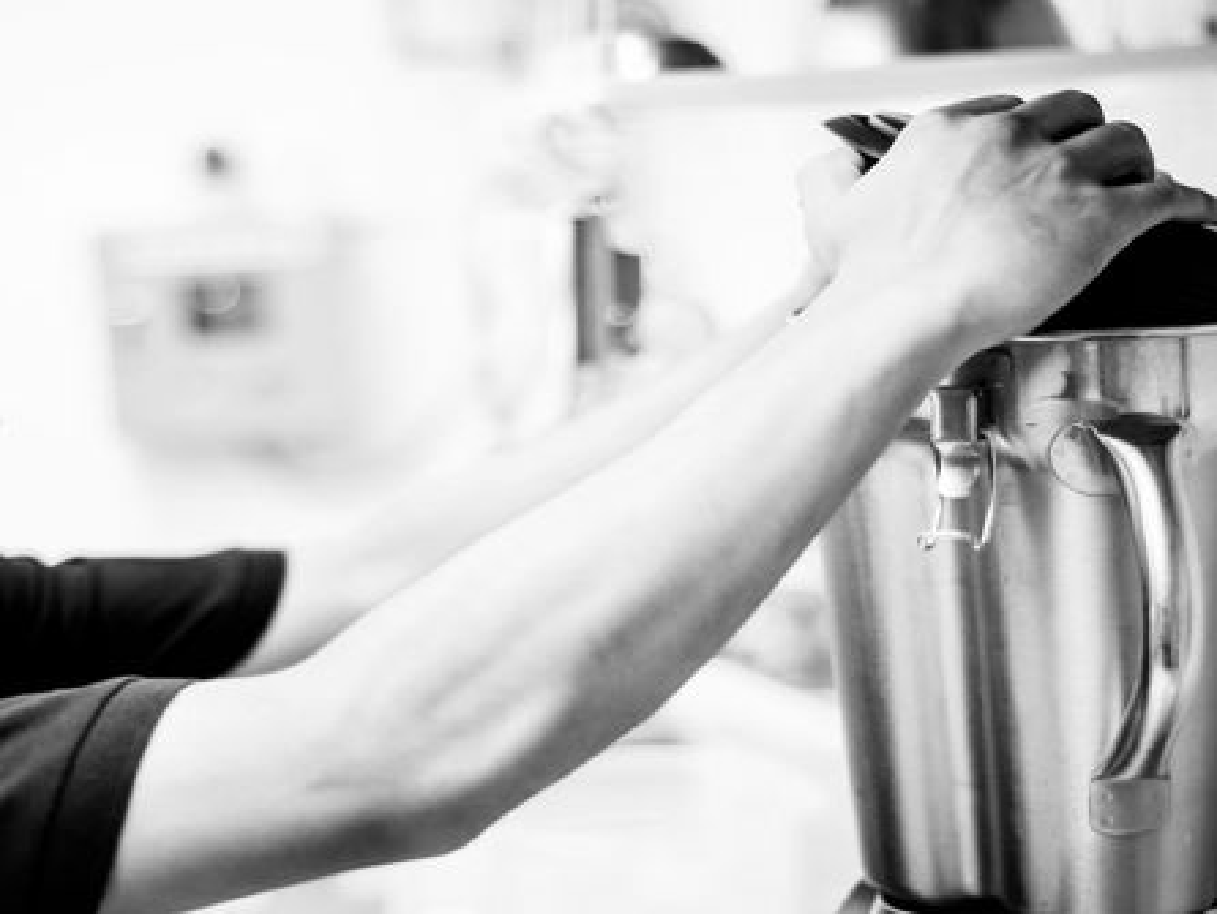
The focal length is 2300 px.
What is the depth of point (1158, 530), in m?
0.831
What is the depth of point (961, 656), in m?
0.914
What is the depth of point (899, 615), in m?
0.927
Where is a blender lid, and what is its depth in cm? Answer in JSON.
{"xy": [1169, 266], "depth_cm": 85.7}
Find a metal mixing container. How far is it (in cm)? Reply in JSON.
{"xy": [1090, 620], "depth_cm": 88.0}
